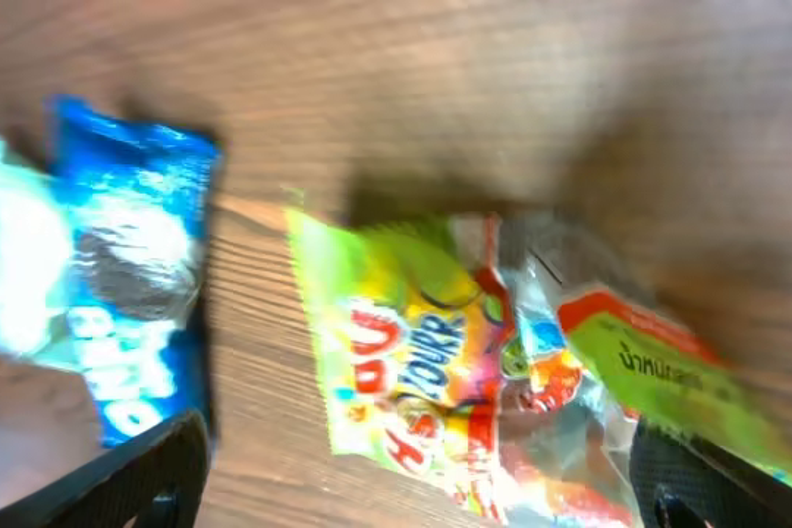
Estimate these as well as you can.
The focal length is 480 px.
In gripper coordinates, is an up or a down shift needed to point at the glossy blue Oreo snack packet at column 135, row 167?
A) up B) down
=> A
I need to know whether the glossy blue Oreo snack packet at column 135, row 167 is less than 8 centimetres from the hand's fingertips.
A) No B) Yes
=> A
